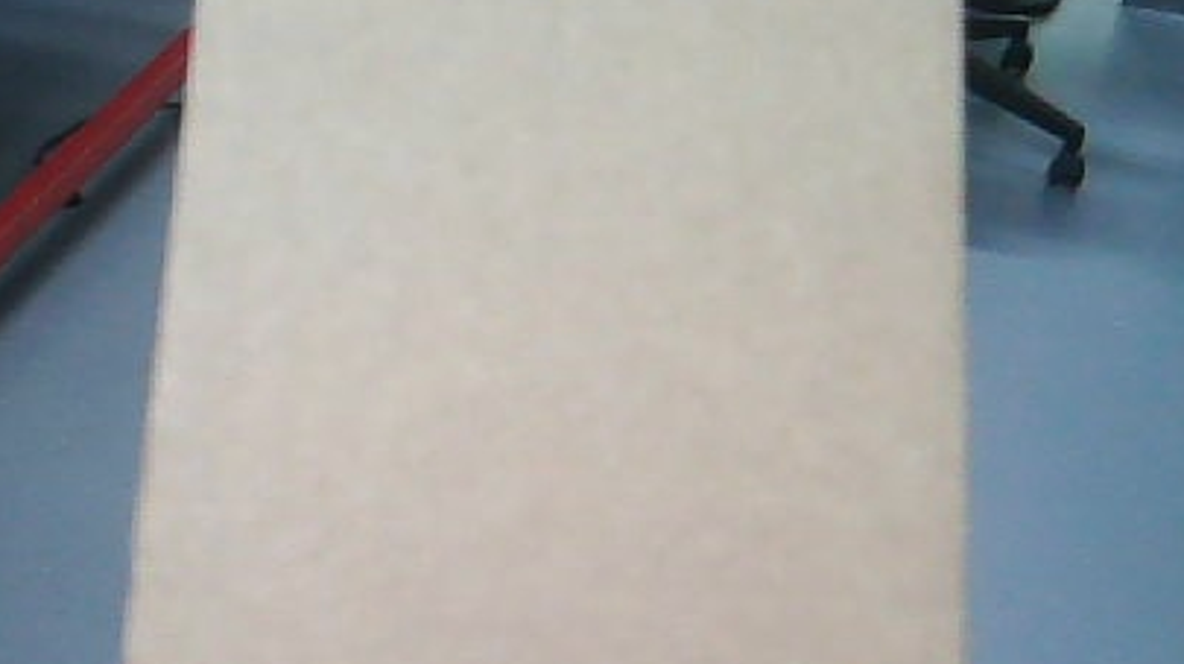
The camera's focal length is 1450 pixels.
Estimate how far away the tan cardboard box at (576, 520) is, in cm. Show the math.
True size ≈ 4.6 cm
Endpoints: (138, 520), (966, 520)
Size in pixels = 966 - 138 = 828 px
Distance from the camera = focal length * true size / size in pixels = 1450 * 4.6 / 828 = 8.1 cm
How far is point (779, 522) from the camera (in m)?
0.081
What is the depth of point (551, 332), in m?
0.082
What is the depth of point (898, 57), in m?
0.087
